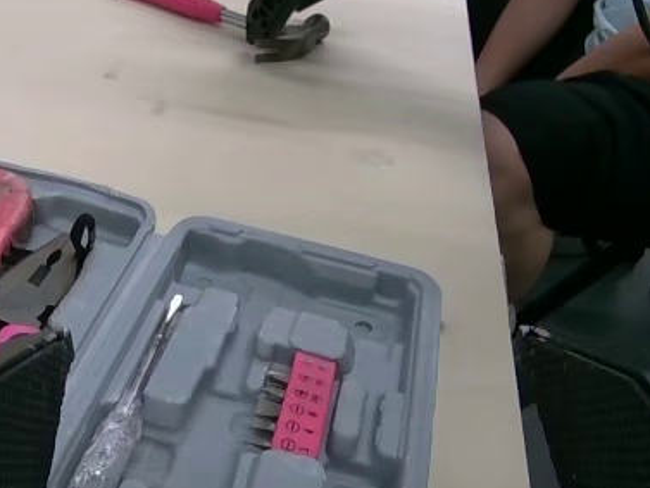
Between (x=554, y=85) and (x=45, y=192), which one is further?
(x=554, y=85)

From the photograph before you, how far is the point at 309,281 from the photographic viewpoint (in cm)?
29.8

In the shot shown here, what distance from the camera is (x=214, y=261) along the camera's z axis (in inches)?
11.77

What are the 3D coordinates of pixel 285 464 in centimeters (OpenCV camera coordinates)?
(-1.3, 7.0, 21.1)

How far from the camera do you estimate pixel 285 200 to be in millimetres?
360

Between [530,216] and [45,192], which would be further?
[530,216]

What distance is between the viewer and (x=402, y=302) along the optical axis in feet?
0.970

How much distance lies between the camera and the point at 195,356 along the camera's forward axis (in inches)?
9.61

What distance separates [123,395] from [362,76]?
1.091 ft

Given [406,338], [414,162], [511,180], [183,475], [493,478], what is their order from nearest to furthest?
[183,475]
[493,478]
[406,338]
[414,162]
[511,180]

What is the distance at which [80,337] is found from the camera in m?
0.240

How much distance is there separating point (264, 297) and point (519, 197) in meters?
0.636

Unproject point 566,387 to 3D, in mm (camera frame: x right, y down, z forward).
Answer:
(32, 19, 92)

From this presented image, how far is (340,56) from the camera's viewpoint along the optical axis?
51.6 cm

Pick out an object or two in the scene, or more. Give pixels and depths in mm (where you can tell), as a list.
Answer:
- screwdriver [106, 468]: 203 mm
- person [626, 52]

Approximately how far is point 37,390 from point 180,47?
438 millimetres

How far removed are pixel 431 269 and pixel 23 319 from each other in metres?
0.189

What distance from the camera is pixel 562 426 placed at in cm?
9.2
